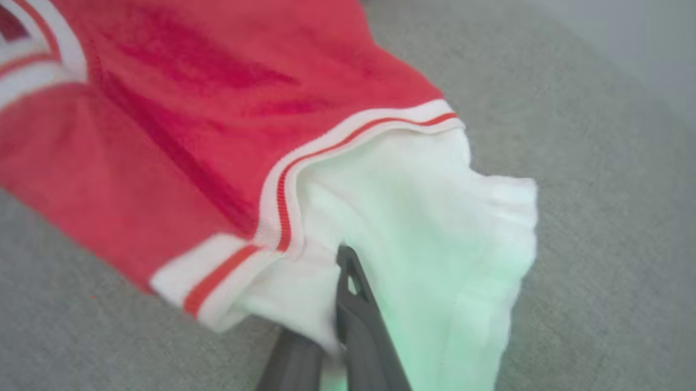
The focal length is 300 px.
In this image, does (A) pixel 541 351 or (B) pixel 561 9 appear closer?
(A) pixel 541 351

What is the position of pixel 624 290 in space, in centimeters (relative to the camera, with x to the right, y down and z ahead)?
(13.6, 4.7, 15.1)

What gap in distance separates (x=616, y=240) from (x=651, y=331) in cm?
4.6

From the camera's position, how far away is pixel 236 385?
115 millimetres

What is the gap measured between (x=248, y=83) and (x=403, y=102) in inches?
2.79

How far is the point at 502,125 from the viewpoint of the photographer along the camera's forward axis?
0.551 feet

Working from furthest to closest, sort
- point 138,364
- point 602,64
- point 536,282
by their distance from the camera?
point 602,64, point 536,282, point 138,364

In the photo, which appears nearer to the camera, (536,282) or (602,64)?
(536,282)

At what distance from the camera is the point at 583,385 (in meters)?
0.133

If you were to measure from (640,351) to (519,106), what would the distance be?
0.443ft

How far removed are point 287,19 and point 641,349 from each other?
0.230 metres

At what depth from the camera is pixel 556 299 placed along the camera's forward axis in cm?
14.2

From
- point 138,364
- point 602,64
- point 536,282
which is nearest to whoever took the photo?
point 138,364

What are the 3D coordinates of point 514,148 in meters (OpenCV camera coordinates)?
(0.087, -0.025, 0.164)

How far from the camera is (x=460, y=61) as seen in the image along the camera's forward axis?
0.179m

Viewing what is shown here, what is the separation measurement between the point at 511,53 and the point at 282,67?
14.4cm

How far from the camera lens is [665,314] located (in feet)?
0.500

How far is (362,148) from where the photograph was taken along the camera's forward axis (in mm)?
133

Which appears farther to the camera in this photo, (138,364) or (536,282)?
(536,282)

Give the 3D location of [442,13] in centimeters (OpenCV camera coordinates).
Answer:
(5.9, -11.3, 19.2)

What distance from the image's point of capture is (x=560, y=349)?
136 mm

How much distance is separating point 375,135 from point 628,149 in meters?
0.164

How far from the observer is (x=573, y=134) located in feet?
0.582
